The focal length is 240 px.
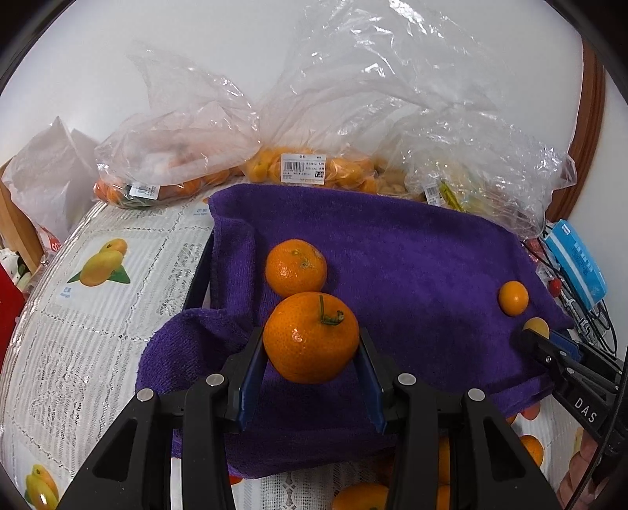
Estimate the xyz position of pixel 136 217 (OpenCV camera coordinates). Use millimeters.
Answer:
(-204, -65, 224)

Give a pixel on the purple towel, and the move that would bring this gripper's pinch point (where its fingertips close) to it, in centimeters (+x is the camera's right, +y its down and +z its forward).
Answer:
(412, 267), offset (9.4, -4.0, 7.8)

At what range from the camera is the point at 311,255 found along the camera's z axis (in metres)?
0.158

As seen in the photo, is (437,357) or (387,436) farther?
(437,357)

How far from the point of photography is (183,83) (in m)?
0.137

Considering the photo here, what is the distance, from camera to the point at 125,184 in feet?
0.657

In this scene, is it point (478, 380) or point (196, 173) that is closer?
point (478, 380)

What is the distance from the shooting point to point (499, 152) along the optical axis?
0.173 metres

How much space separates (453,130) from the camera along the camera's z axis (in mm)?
190

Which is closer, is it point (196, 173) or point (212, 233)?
point (212, 233)

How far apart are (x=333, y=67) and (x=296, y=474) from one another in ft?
0.782

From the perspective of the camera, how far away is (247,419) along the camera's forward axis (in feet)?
0.223

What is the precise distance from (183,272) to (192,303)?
6.6cm

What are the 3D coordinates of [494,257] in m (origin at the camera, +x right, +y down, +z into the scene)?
(0.224, -0.018, 0.232)

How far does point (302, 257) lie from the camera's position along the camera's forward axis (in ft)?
0.509

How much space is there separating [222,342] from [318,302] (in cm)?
6.5

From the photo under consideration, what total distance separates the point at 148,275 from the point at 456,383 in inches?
9.99

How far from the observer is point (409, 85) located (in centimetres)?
9.6
